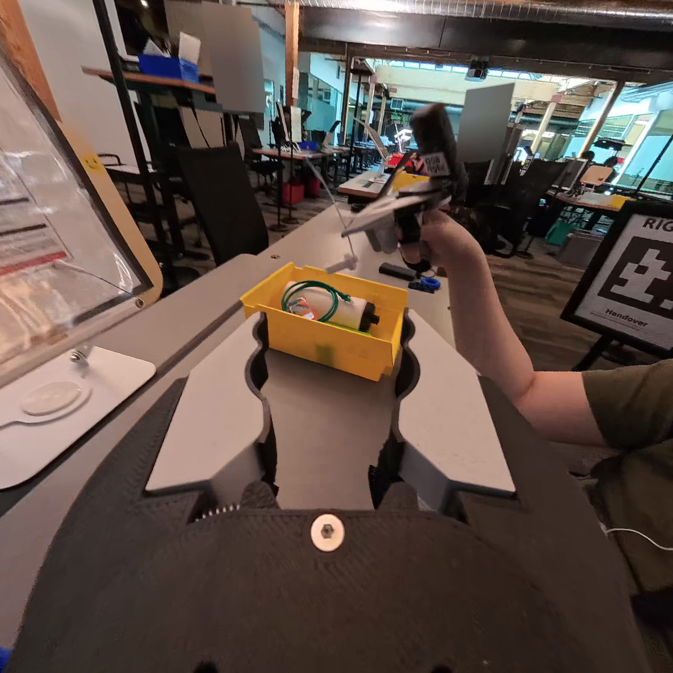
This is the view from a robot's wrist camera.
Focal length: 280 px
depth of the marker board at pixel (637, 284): 0.67 m
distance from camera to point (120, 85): 1.42 m
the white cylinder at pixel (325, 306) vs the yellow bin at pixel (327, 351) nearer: the yellow bin
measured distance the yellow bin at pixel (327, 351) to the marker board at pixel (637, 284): 0.76 m
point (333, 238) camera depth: 1.30 m
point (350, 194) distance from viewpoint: 1.98 m
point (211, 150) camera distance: 1.01 m
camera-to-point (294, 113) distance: 3.12 m
